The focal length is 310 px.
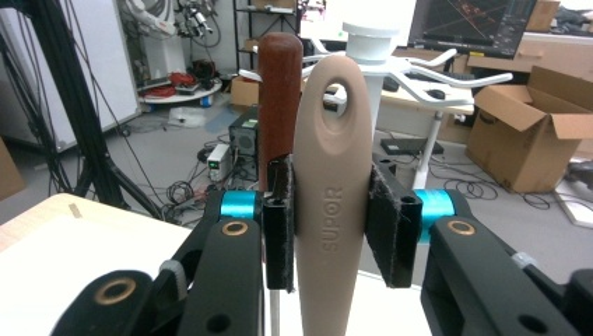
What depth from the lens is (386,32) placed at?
12.2 centimetres

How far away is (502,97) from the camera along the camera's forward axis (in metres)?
1.786

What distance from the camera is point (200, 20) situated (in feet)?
8.787

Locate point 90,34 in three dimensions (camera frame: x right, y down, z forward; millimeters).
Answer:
(-1303, -835, 1897)

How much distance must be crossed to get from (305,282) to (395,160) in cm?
213.7

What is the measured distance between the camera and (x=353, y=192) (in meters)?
0.091

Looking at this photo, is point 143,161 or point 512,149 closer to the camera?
point 512,149

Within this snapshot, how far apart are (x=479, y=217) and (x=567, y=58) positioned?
1.199 m

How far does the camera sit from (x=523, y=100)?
6.236 ft

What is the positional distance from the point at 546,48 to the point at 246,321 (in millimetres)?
2546

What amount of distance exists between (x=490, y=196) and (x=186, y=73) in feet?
8.762

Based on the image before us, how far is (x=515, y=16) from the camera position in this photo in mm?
1349

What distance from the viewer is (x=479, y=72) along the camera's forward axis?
81.72 inches

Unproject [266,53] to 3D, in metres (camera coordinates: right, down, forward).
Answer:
(-0.012, -0.043, 0.114)

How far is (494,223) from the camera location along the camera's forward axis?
1609 mm

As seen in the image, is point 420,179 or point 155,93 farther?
point 155,93

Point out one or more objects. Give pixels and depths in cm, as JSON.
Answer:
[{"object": "red-brown handle", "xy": [280, 90], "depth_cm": 12.1}, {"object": "white stand", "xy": [371, 35], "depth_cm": 12.3}]
